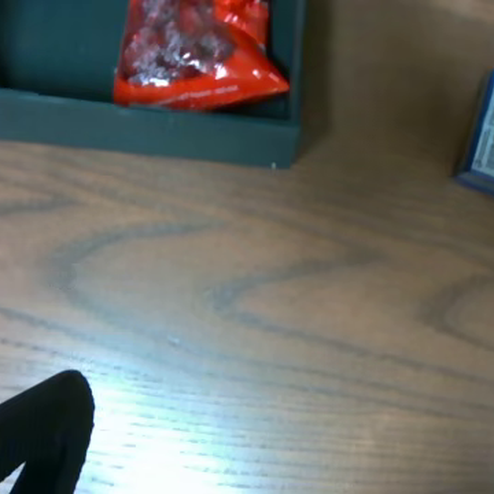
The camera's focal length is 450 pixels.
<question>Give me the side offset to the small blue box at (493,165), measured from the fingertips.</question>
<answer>Something like 4.6 inches to the right.</answer>
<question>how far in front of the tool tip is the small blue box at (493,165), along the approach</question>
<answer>I'd say 8.3 inches.</answer>
